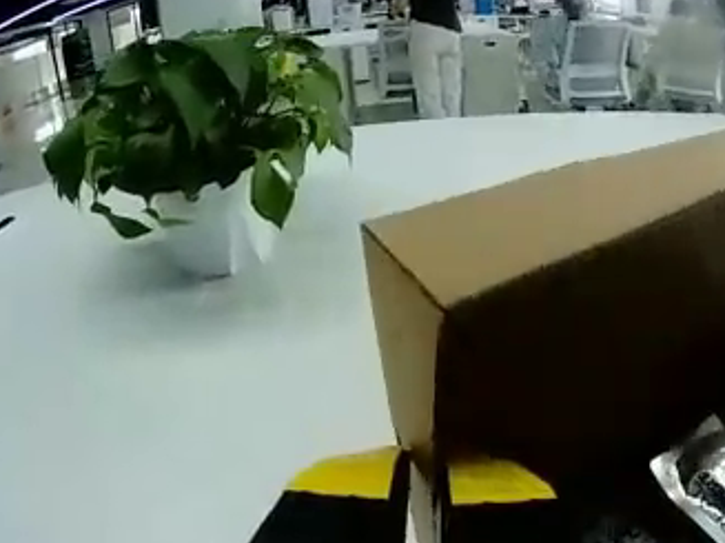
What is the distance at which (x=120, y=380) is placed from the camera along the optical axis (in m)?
0.426

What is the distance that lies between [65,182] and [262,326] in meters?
0.254

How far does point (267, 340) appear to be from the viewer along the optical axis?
45.7 centimetres

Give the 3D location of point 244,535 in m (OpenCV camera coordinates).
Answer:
(-0.087, 0.184, 0.283)

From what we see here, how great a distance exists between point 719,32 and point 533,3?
1335 millimetres

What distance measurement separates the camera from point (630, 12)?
2.637 m

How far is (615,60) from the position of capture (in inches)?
89.05

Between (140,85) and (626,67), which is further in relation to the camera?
(626,67)

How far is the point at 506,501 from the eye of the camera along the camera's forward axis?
0.079m

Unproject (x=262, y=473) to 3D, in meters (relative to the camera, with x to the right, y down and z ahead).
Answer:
(-0.079, 0.153, 0.328)

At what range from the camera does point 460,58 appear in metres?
2.536

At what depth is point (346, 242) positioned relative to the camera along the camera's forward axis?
0.599 m

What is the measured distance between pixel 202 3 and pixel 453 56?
11.552ft

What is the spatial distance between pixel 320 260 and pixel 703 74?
3048 millimetres

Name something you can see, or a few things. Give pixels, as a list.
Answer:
- white table (27, 411)
- potted green plant (202, 134)

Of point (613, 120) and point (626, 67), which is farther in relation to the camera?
point (626, 67)

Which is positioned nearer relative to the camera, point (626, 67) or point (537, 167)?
point (537, 167)

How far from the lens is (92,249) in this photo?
0.683 meters
